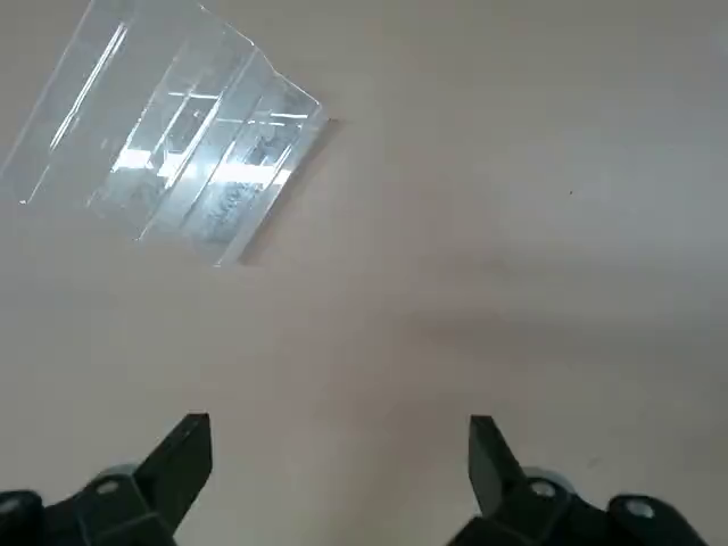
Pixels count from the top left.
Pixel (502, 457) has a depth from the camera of 0.111 metres.
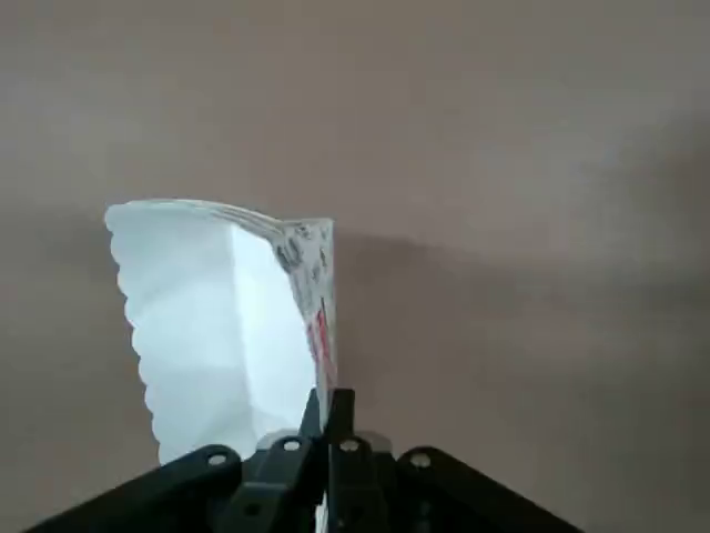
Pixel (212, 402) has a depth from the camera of 0.163 metres.
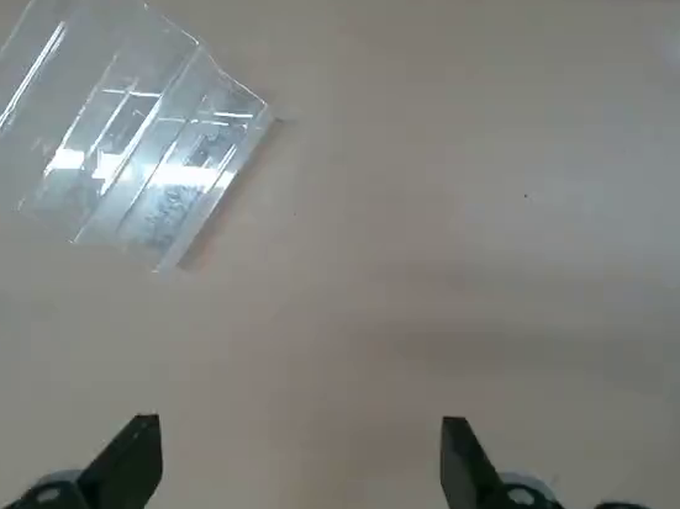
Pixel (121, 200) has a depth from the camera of 0.570 metres.
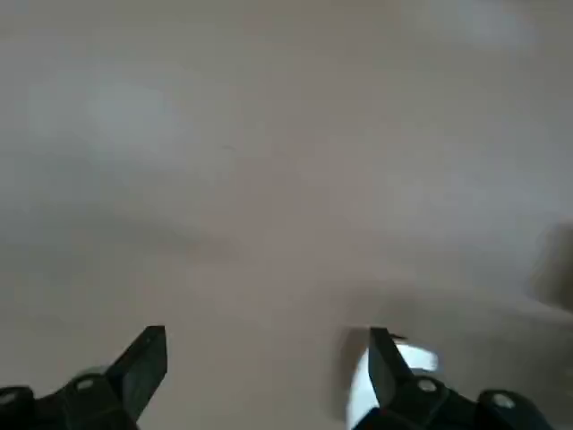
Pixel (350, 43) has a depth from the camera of 0.408 metres.
